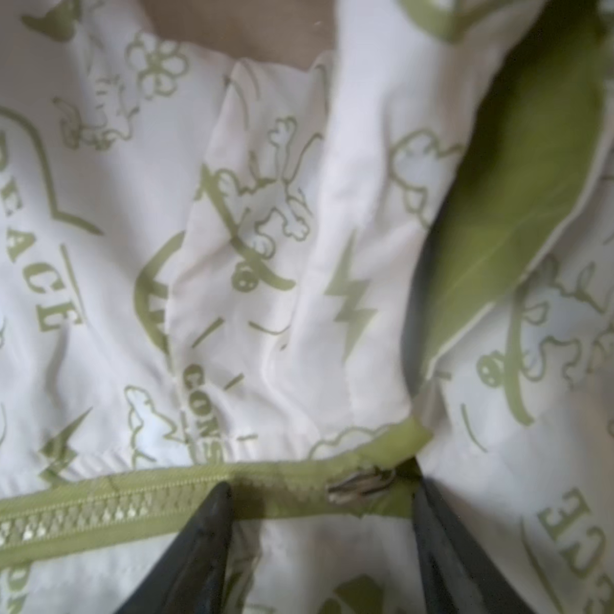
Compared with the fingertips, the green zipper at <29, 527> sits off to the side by 8 centimetres to the left.
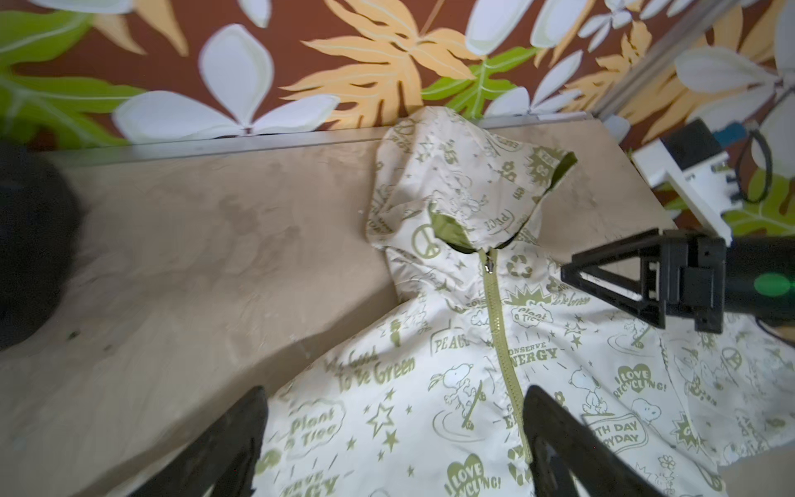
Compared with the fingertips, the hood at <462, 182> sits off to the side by 9 centimetres to the right.
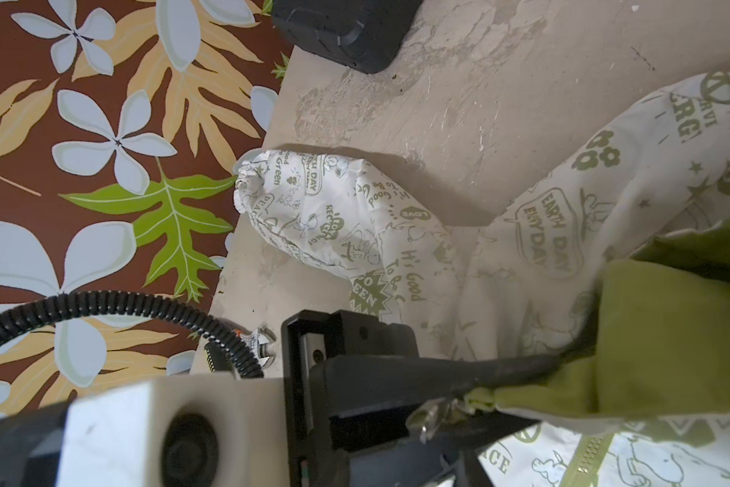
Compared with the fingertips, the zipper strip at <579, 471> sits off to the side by 13 centimetres to the right.
